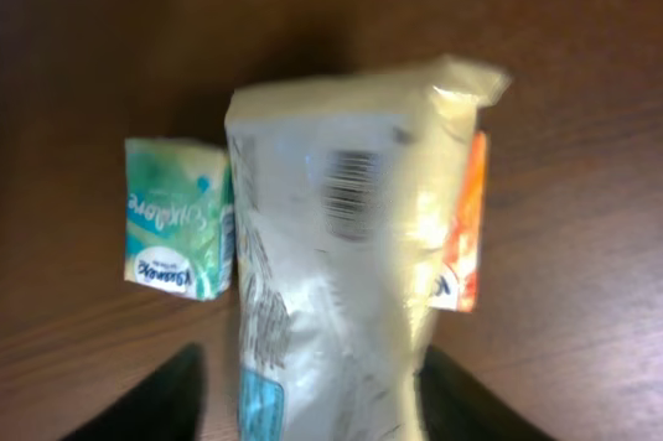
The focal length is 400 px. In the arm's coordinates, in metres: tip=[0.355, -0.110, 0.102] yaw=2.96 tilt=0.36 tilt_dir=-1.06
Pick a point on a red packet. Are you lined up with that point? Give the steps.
Red packet: at (457, 281)
Where the gripper would land: (342, 295)
Gap right in the image ≈ 0.042 m
Gap up in the image ≈ -0.002 m
Image right, in the arm's axes = (cos(yaw), sin(yaw)) = (cos(2.96), sin(2.96)) = (-0.984, 0.181)
Image up, in the arm's axes = (-sin(yaw), cos(yaw)) = (-0.181, -0.984)
Move = gap right × image right + gap up × image up = 0.042 × (-0.984, 0.181) + (-0.002) × (-0.181, -0.984) = (-0.041, 0.010) m
New position = tip + move = (0.355, -0.110) + (-0.041, 0.010) = (0.314, -0.100) m
Distance to move = √((-0.041)² + 0.010²) = 0.042 m
Lined up (within 0.02 m)? 0.042 ≥ 0.02, so no
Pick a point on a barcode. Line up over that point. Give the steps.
Barcode: at (351, 181)
Where the gripper would land: (342, 295)
Gap right in the image ≈ 0.002 m
Gap up in the image ≈ 0.040 m
Image right, in the arm's axes = (cos(yaw), sin(yaw)) = (cos(2.96), sin(2.96)) = (-0.984, 0.181)
Image up, in the arm's axes = (-sin(yaw), cos(yaw)) = (-0.181, -0.984)
Move = gap right × image right + gap up × image up = 0.002 × (-0.984, 0.181) + 0.040 × (-0.181, -0.984) = (-0.009, -0.039) m
New position = tip + move = (0.355, -0.110) + (-0.009, -0.039) = (0.346, -0.149) m
Distance to move = √((-0.009)² + (-0.039)²) = 0.040 m
Lined up before the move (within 0.02 m)? 0.040 ≥ 0.02, so no
